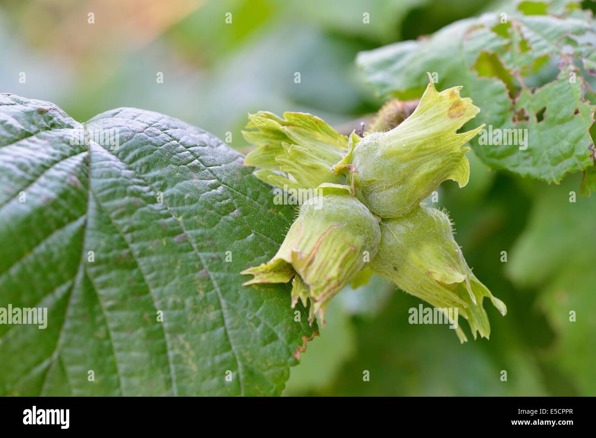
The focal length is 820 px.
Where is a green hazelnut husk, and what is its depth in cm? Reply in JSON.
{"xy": [413, 155], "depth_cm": 19.6}
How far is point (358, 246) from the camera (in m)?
0.19
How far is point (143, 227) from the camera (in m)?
0.20
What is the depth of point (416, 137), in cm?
19.5
